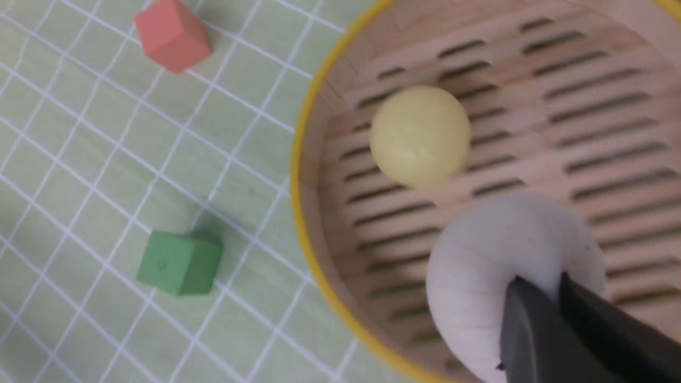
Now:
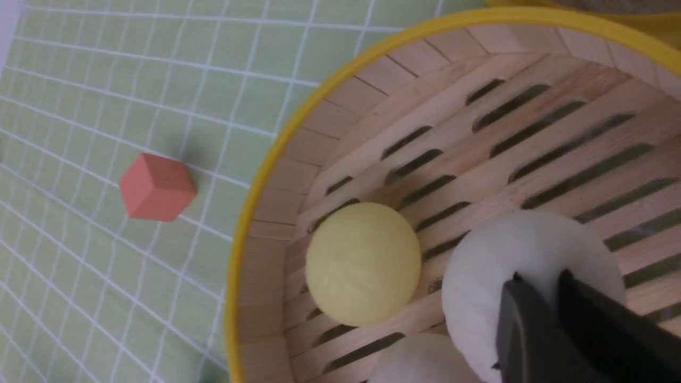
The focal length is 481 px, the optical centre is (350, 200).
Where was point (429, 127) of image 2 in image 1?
[483, 42]
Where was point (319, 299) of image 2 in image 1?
[384, 154]
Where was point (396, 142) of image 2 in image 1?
[451, 48]
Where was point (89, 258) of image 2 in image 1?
[55, 94]
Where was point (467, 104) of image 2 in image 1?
[520, 31]
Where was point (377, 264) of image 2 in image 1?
[445, 133]
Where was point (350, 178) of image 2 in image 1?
[402, 69]
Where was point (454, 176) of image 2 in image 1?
[499, 86]
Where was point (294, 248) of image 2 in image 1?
[337, 119]
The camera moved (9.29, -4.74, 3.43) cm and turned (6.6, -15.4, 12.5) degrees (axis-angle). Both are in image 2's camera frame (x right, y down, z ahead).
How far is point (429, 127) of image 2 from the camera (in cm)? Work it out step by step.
In image 1: (483, 42)
Lens distortion: small
With the camera's turn undone = (483, 42) rotated by (-6.6, 15.4, -12.5) degrees = (592, 47)
Parallax in x = 592 - 429 = 163 px
Pixels from centre = 592 - 350 = 242 px
Depth = (focal length · move right - pixels from centre · move ahead) / parallax = (481 · 9.29 - 242 · 3.43) / 163 = (4468.49 - 830.06) / 163 = 3638.43 / 163 = 22.3 cm
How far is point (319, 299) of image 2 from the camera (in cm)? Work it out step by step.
In image 1: (384, 154)
Lens distortion: small
With the camera's turn undone = (384, 154) rotated by (-6.6, 15.4, -12.5) degrees = (513, 187)
Parallax in x = 513 - 319 = 194 px
Pixels from centre = 513 - 350 = 163 px
Depth = (focal length · move right - pixels from centre · move ahead) / parallax = (481 · 9.29 - 163 · 3.43) / 194 = (4468.49 - 559.09) / 194 = 3909.4 / 194 = 20.2 cm
